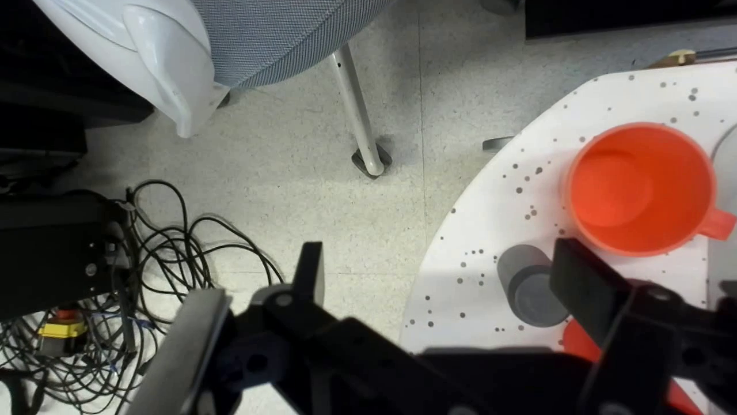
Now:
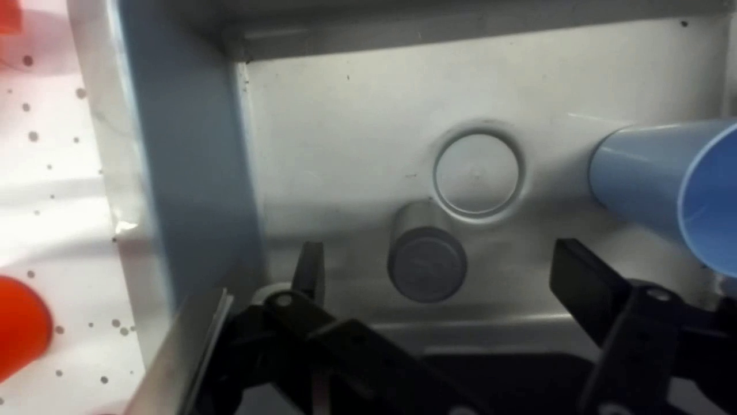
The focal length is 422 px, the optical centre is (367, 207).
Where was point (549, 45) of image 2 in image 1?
out of view
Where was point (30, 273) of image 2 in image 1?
hidden
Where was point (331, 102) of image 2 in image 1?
out of view
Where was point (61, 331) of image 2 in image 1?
hidden
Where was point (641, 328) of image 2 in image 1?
on the gripper
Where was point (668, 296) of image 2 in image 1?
on the gripper
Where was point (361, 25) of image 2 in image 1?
out of view
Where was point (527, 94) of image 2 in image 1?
out of view
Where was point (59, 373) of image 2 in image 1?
hidden
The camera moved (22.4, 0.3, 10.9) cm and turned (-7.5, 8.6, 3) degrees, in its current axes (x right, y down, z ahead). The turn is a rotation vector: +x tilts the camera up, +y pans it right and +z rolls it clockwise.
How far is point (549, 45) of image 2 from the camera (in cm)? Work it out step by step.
In image 1: out of view, so can't triangulate
Estimated depth ≈ 17.2 cm
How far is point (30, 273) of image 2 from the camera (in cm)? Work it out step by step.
In image 1: hidden, so can't triangulate
Estimated depth ≈ 14.4 cm
